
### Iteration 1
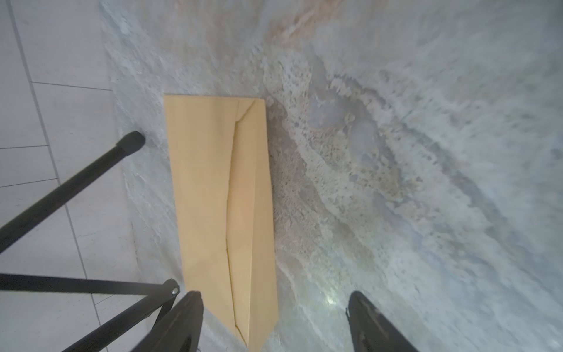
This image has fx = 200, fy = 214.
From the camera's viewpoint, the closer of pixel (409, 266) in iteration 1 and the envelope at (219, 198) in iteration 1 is pixel (409, 266) in iteration 1.

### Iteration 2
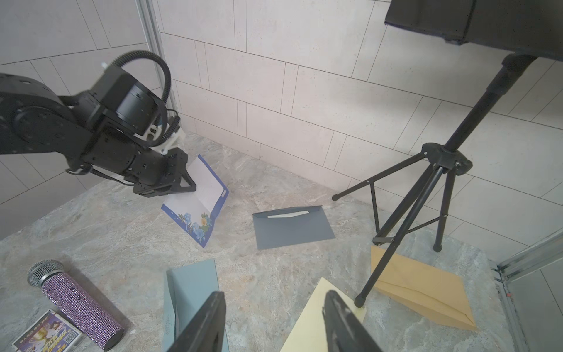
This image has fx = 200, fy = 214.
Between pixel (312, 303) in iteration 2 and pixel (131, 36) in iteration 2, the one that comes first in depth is pixel (312, 303) in iteration 2.
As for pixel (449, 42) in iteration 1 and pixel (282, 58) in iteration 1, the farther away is pixel (282, 58) in iteration 1.
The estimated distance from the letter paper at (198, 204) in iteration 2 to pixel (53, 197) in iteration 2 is 51.9 cm.
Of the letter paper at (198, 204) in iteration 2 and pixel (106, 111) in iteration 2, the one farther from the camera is the letter paper at (198, 204) in iteration 2.
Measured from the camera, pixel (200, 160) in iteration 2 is 41.0 cm away.
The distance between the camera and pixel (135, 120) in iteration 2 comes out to 24.9 cm.
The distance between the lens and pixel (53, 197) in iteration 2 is 56.6 cm.
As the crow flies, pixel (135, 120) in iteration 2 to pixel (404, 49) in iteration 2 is 51.1 cm.
